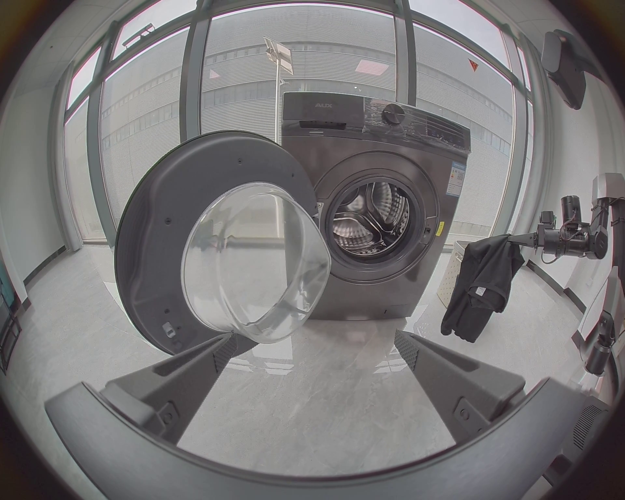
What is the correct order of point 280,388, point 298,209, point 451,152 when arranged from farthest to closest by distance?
point 280,388, point 451,152, point 298,209

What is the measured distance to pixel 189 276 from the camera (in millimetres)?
200

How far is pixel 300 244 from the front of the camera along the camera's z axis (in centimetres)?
36.3

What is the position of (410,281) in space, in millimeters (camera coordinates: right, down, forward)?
(398, 128, 616)

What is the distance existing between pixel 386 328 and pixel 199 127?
1.743 meters

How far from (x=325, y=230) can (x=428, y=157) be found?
39.0 centimetres

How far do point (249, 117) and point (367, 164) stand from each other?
105.8 centimetres

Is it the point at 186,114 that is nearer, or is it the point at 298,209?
the point at 298,209

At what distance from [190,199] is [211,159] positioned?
5.7 centimetres

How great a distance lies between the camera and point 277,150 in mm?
270

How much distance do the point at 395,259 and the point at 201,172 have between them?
1.988 feet

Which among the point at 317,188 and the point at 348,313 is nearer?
the point at 317,188

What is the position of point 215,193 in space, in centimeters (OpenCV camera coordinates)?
(-13.1, -7.7, 20.4)

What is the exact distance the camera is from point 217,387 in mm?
443

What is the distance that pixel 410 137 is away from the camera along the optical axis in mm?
371

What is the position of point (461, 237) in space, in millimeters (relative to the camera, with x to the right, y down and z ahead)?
(1576, -128, 1416)

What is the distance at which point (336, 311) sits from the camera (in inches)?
27.48

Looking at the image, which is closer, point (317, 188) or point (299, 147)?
point (299, 147)

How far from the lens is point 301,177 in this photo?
1.153 ft

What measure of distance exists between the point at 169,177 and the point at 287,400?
65.1 centimetres

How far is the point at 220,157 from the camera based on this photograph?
191mm

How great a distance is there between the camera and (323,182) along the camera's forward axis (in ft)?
1.503

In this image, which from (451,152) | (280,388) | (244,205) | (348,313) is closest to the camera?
(244,205)
